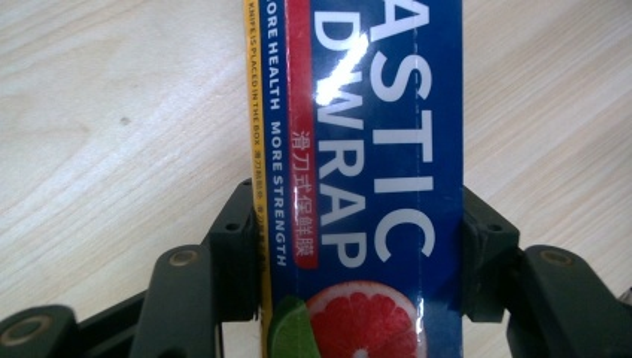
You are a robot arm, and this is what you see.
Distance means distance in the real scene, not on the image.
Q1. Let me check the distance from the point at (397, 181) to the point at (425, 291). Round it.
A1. 2 centimetres

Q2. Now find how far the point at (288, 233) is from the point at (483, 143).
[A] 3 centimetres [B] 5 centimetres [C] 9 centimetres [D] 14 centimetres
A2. D

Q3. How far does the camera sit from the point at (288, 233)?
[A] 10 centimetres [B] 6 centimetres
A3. B

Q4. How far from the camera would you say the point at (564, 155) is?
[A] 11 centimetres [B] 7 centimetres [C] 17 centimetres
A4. C

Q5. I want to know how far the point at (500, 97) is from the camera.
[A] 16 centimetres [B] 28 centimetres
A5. A

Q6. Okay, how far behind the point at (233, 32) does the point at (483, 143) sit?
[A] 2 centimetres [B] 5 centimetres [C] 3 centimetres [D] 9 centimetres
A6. C

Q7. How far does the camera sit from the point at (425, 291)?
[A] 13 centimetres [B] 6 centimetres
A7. B

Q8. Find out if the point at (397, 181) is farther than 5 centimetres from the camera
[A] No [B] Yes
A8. B

